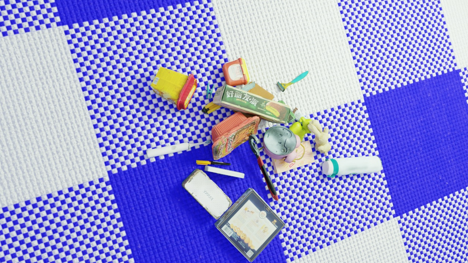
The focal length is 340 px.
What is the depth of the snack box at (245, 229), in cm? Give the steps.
Edge pixels: (231, 205), (269, 243)
True size: about 18.8 cm
Apparent size = sqrt((269 - 231)^2 + (243 - 205)^2) = 54 px
Distance = focal length * true size / apparent size = 340 * 18.8 / 54 = 118.4 cm
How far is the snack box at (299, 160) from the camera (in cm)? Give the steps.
Edge pixels: (272, 163), (312, 150)
True size: about 15.4 cm
Apparent size = sqrt((312 - 272)^2 + (163 - 150)^2) = 42 px
Distance = focal length * true size / apparent size = 340 * 15.4 / 42 = 124.7 cm
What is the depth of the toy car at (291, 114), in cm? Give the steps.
Edge pixels: (282, 100), (291, 122)
True size: about 8.8 cm
Apparent size = sqrt((291 - 282)^2 + (122 - 100)^2) = 24 px
Distance = focal length * true size / apparent size = 340 * 8.8 / 24 = 124.7 cm
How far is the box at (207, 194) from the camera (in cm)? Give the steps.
Edge pixels: (189, 174), (226, 211)
True size: about 17.4 cm
Apparent size = sqrt((226 - 189)^2 + (211 - 174)^2) = 52 px
Distance = focal length * true size / apparent size = 340 * 17.4 / 52 = 113.8 cm
